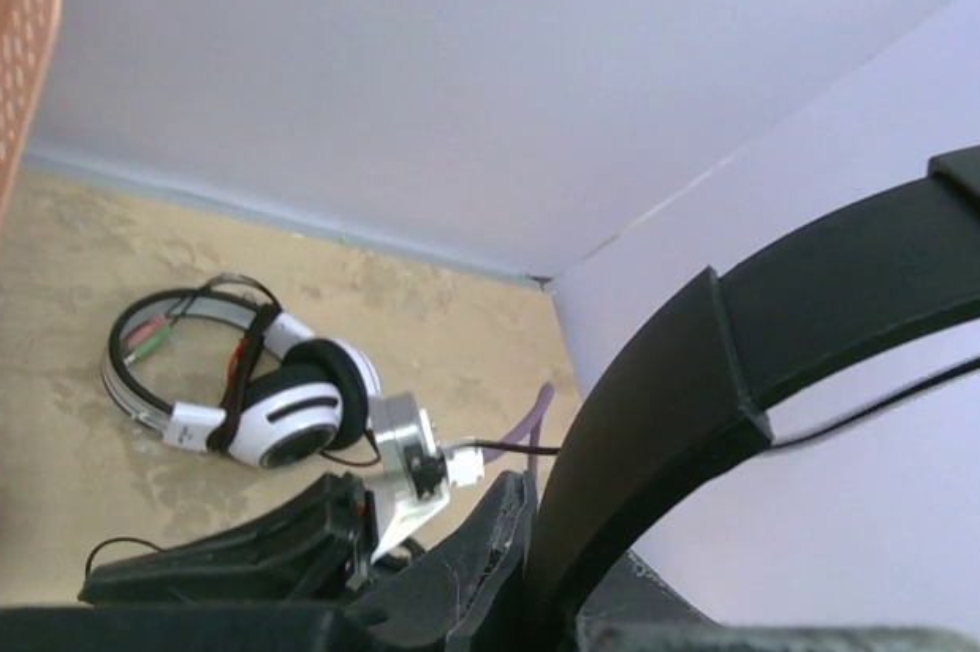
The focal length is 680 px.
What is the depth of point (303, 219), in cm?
73.8
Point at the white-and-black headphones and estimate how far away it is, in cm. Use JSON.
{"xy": [290, 412], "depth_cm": 53.7}
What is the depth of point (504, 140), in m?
0.731
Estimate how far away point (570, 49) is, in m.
0.638
